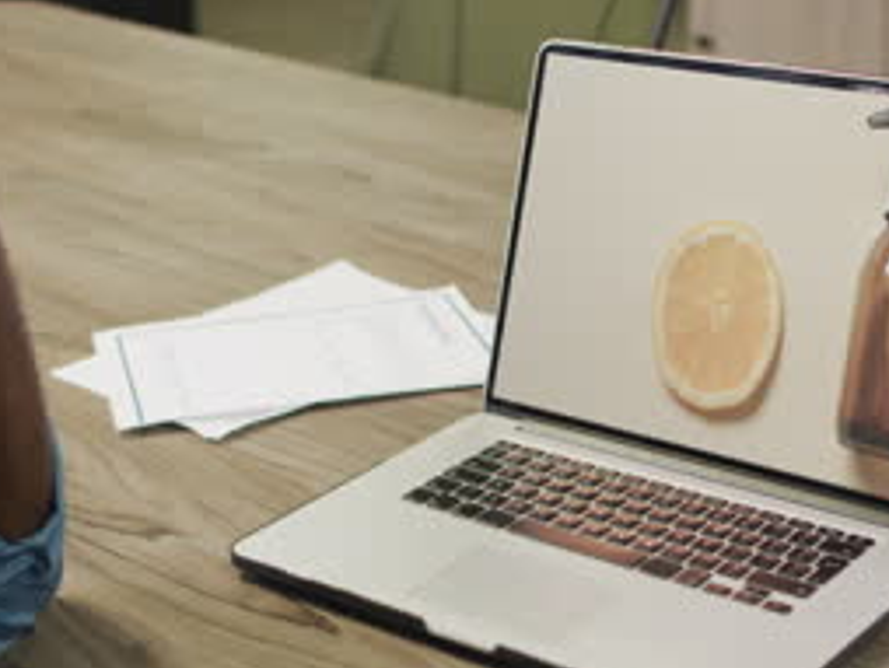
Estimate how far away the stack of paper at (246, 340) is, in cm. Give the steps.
Edges: (52, 376), (462, 293)
Actual size ≈ 31.8 cm
Apparent size = √((462 − 52)² + (376 − 293)²) = 418 px
Focal length ≈ 1800 px
Distance = focal length × actual size ÷ apparent size = 1800 × 31.8 ÷ 418 = 136.9 cm
